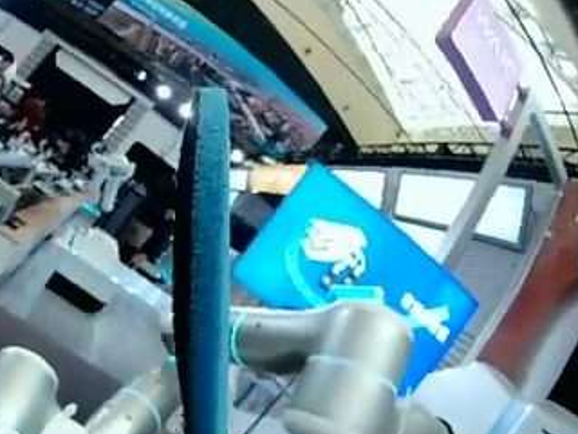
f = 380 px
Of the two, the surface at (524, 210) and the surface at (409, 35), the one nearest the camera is the surface at (524, 210).
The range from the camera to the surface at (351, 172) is 4.69 m.
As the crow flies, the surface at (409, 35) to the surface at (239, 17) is 2.59 m.
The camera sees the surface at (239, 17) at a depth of 5.53 m.
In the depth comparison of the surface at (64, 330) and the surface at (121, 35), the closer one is the surface at (64, 330).
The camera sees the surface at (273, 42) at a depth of 5.72 m.
